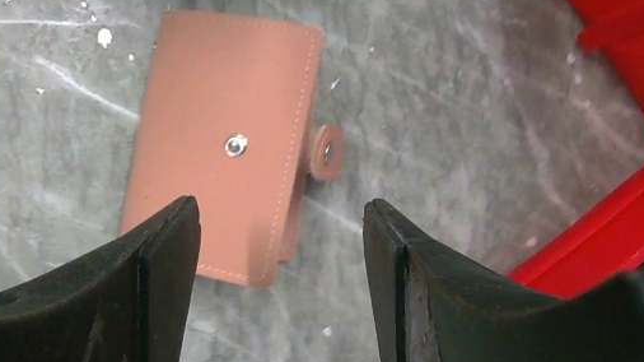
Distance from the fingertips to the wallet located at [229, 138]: 58 millimetres.
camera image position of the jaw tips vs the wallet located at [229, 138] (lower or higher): Lower.
